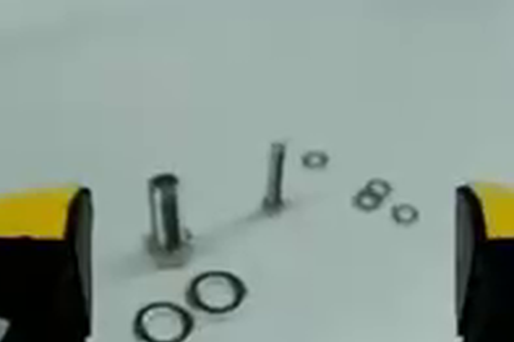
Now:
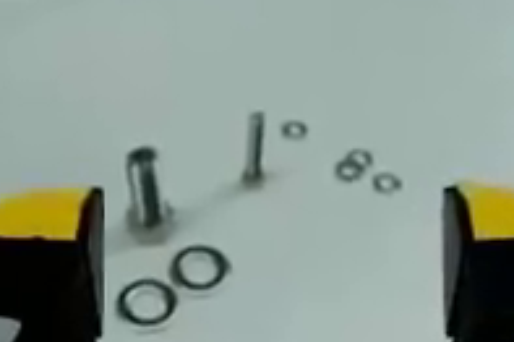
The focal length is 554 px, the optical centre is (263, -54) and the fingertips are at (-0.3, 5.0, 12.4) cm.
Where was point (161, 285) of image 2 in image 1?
[177, 307]
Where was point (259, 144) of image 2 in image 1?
[279, 173]
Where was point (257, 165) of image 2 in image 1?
[277, 193]
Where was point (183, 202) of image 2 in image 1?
[203, 228]
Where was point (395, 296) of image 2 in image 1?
[410, 323]
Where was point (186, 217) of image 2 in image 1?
[205, 243]
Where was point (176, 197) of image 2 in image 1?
[195, 222]
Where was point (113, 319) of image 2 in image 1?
[129, 339]
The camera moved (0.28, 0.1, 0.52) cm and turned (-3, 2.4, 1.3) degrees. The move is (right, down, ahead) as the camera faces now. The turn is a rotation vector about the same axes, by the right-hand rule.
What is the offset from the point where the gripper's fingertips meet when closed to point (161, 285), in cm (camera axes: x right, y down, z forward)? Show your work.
In image 1: (177, 307)
Lens distortion: too large to triangulate
Depth by eye ≈ 27.9 cm
Right of the camera ≈ -6.0 cm
Down from the camera ≈ 20.0 cm
Offset = (right, down, depth) - fingertips = (-6.0, 20.0, 27.9) - (-0.3, 5.0, 12.4) = (-5.7, 15.0, 15.5) cm
Between the fingers? no
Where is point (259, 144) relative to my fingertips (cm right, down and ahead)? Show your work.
In image 1: (279, 173)
Lens distortion: too large to triangulate
Depth by eye ≈ 34.9 cm
Right of the camera ≈ -0.2 cm
Down from the camera ≈ 13.1 cm
Offset = (right, down, depth) - fingertips = (-0.2, 13.1, 34.9) - (-0.3, 5.0, 12.4) = (0.1, 8.1, 22.5) cm
Between the fingers? no
